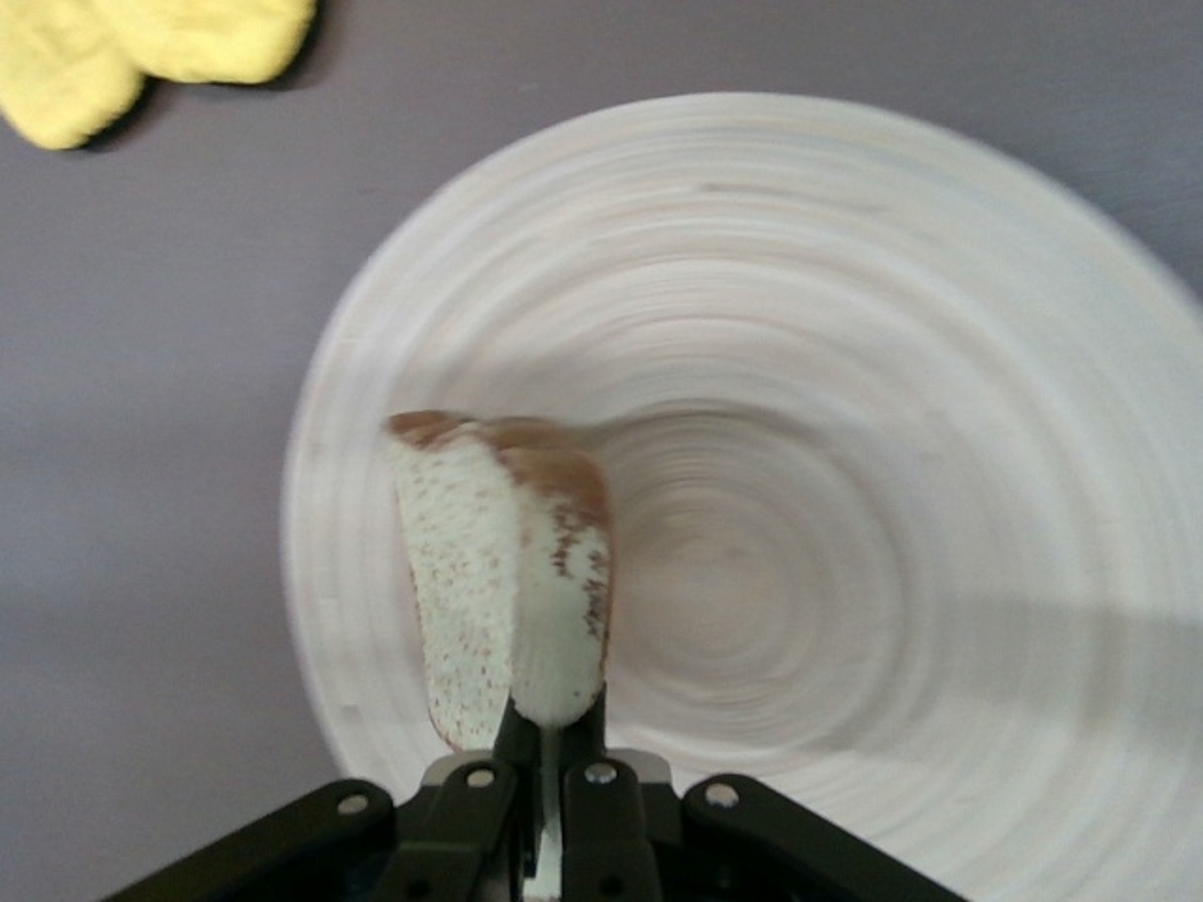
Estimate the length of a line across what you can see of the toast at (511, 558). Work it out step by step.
Actual span ≈ 6.3 cm
Endpoints: (488, 420), (539, 724)
Span in pixels = sqrt((539 - 488)^2 + (724 - 420)^2) = 308 px
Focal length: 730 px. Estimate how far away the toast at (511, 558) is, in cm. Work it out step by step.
Depth = focal length * actual span / span in pixels = 730 * 6.3 / 308 = 14.9 cm
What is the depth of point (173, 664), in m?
0.369
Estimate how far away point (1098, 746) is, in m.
0.198
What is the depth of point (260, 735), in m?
0.357
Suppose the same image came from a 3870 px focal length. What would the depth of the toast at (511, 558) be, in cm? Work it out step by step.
Depth = focal length * actual span / span in pixels = 3870 * 6.3 / 308 = 79.2 cm
